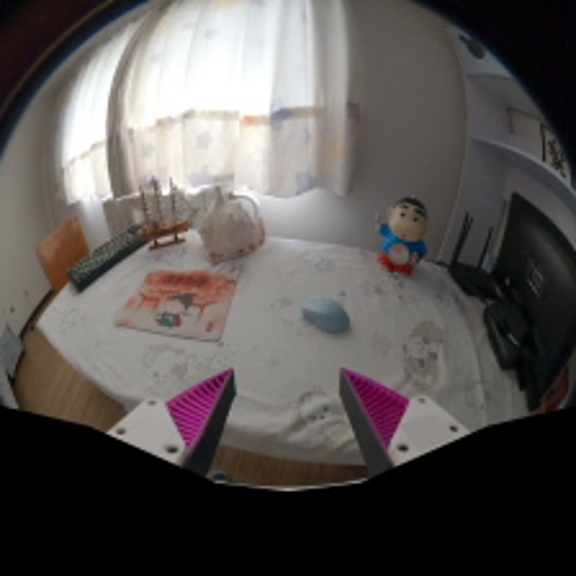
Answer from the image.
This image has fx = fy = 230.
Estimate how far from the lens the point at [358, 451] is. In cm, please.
approx. 26 cm
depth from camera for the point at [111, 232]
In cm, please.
approx. 98 cm
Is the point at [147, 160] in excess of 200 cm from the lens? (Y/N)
N
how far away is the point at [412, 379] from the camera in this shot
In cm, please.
approx. 34 cm
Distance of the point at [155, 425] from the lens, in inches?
approx. 3 in
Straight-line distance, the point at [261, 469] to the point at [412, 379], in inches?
approx. 35 in
